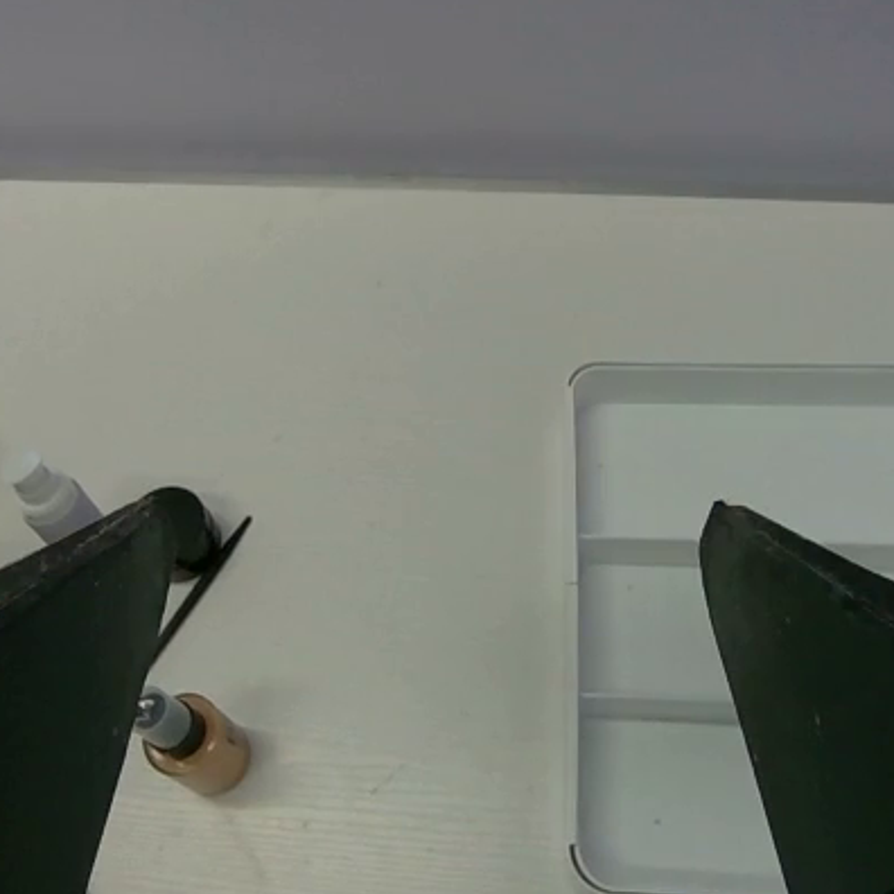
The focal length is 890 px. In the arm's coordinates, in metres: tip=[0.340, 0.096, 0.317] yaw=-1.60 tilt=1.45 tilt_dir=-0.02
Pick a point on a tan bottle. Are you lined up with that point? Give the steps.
Tan bottle: at (195, 748)
Spot straight below the gripper: (501, 823)
Gap right in the image ≈ -0.131 m
Gap up in the image ≈ 0.024 m
Image right, in the arm's axes = (cos(yaw), sin(yaw)) = (cos(-1.60), sin(-1.60)) = (-0.029, -1.000)
Image up, in the arm's axes = (-sin(yaw), cos(yaw)) = (1.000, -0.029)
Move = gap right * image right + gap up * image up = -0.131 * (-0.029, -1.000) + 0.024 * (1.000, -0.029) = (0.028, 0.130) m
Goal = tip + move = (0.340, 0.096) + (0.028, 0.130) = (0.368, 0.226) m
Length of the move = sqrt(0.028^2 + 0.130^2) = 0.133 m
Lined up (within 0.02 m)? 0.133 >= 0.02, so no
